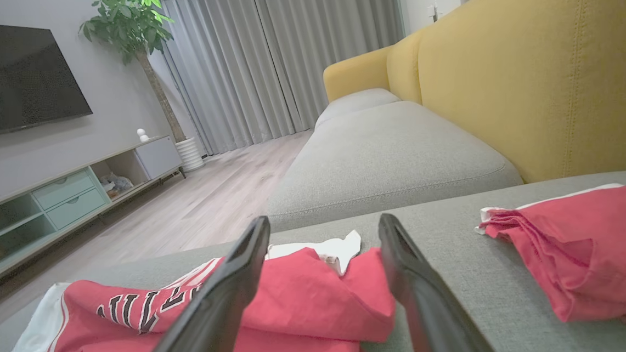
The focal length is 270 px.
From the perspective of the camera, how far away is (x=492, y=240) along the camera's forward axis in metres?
0.253

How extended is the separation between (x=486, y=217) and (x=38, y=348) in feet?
1.583

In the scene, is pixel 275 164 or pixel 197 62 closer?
pixel 275 164

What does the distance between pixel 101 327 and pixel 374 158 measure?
0.555 m

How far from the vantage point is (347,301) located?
16.4 centimetres

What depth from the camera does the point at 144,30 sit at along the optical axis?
2823 millimetres

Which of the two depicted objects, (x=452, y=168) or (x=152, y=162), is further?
(x=152, y=162)

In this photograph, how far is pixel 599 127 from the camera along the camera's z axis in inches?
15.56

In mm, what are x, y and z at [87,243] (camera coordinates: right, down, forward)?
(-1600, 475, 1880)

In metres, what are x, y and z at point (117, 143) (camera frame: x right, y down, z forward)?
(-1.905, -0.310, 2.685)

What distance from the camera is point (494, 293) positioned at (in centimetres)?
19.6

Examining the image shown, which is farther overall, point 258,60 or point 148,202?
point 258,60

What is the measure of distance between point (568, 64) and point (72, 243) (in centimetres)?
276.4

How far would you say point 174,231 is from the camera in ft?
5.263

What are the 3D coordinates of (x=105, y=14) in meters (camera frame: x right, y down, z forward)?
(-1.995, -1.555, 2.711)

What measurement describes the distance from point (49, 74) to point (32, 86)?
0.206 m

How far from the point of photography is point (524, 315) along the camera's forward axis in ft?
0.565

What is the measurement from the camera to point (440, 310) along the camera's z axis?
6.2cm

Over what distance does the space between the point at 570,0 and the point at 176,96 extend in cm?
406.7

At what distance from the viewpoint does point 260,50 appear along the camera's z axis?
348.0 centimetres

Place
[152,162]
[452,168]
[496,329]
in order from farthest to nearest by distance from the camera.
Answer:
1. [152,162]
2. [452,168]
3. [496,329]

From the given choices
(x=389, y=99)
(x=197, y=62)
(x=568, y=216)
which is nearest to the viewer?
(x=568, y=216)

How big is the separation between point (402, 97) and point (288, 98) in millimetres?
2081
